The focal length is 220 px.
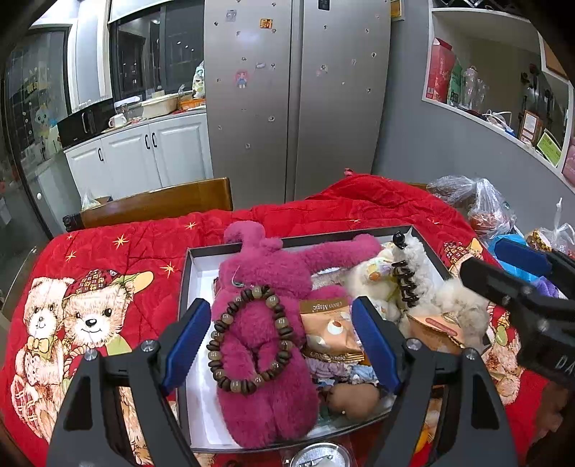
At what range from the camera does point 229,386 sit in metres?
0.121

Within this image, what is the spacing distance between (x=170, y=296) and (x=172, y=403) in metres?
0.126

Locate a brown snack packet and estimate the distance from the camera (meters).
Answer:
(331, 334), 0.149 meters

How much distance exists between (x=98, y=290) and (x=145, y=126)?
4.555 ft

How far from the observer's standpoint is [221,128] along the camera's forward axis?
36.06 inches

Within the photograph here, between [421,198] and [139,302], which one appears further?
[421,198]

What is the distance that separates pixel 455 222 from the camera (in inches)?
13.86

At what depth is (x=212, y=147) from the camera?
3.196 feet

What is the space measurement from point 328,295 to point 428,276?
0.091 metres

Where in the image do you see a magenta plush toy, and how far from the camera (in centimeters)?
(266, 406), 11.8 centimeters

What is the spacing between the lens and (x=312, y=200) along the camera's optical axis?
389 millimetres

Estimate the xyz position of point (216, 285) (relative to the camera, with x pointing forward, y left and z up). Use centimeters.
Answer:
(23.1, 7.1, -4.9)

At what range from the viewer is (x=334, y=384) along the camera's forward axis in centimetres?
15.0

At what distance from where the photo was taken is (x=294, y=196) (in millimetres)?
1229

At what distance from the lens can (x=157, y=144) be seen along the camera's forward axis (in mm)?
1227

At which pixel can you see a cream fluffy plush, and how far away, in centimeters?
(460, 302), 13.2 centimeters

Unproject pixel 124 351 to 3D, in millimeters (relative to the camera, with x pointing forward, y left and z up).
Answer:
(171, 170, -120)

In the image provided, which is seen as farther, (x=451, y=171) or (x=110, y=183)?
(x=110, y=183)

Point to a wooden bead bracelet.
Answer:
(216, 336)

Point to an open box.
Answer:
[185,273]

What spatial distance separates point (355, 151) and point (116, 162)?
5.317 ft

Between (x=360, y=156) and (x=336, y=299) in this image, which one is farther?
(x=360, y=156)
